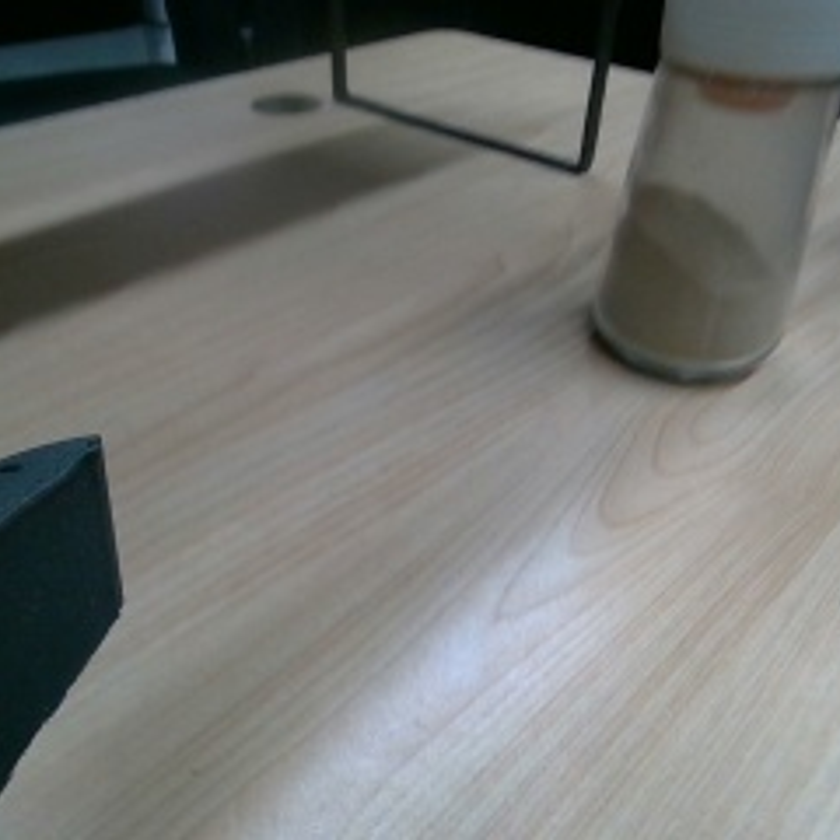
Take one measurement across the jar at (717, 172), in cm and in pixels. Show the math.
True size ≈ 7.9 cm
Endpoints: (636, 147), (809, 201)
Size in pixels = √((809 − 636)² + (201 − 147)²) = 181 px
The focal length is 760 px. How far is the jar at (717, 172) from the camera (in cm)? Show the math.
Distance from the camera = focal length × true size ÷ size in pixels = 760 × 7.9 ÷ 181 = 33.2 cm
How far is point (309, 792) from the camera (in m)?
0.213
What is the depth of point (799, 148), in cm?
31.3
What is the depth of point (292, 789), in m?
0.214
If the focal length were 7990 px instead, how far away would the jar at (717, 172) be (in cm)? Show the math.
Distance from the camera = focal length × true size ÷ size in pixels = 7990 × 7.9 ÷ 181 = 348.7 cm
